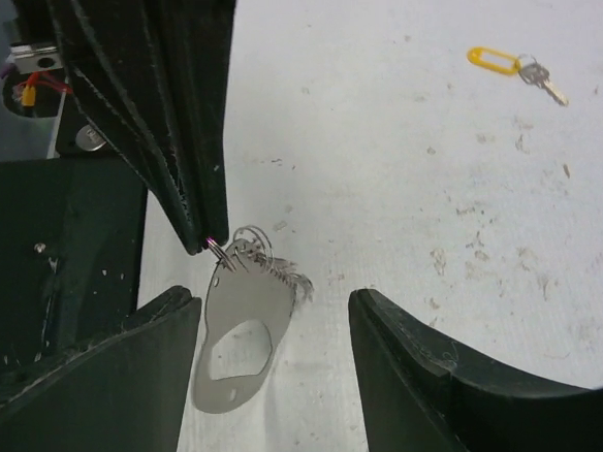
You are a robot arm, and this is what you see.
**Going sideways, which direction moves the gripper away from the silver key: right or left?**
left

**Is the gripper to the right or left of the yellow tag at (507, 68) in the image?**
left

